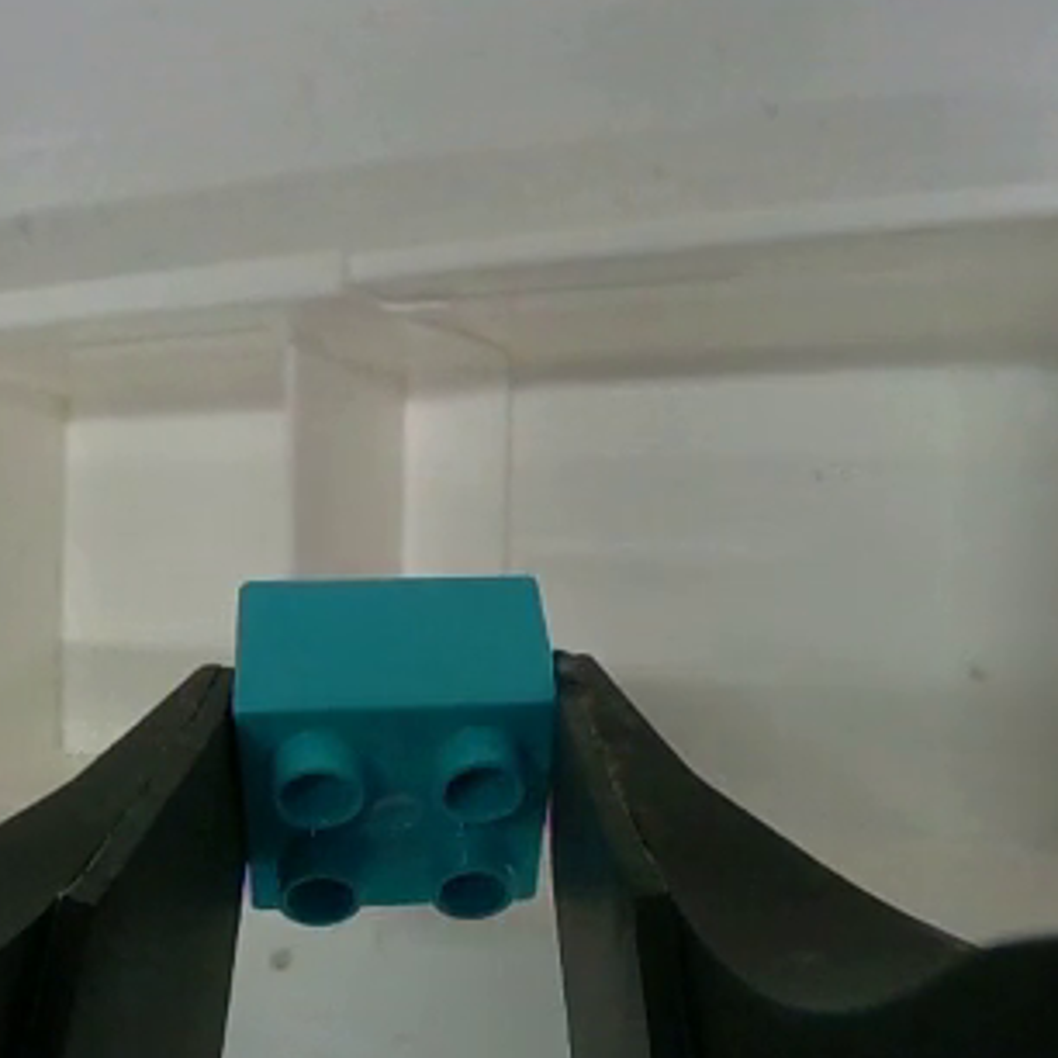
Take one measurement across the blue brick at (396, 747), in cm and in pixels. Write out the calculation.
Actual size ≈ 3.3 cm
Opposite edges: (393, 583), (400, 904)
Size in the image = sqrt((400 - 393)^2 + (904 - 583)^2) = 321 px
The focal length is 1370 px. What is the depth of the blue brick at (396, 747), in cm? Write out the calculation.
Distance from the camera = focal length * actual size / size in the image = 1370 * 3.3 / 321 = 14.1 cm
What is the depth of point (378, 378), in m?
0.250
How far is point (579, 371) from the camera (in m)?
0.243
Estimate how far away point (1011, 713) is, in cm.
21.1
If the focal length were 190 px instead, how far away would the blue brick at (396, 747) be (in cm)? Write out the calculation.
Distance from the camera = focal length * actual size / size in the image = 190 * 3.3 / 321 = 2.0 cm
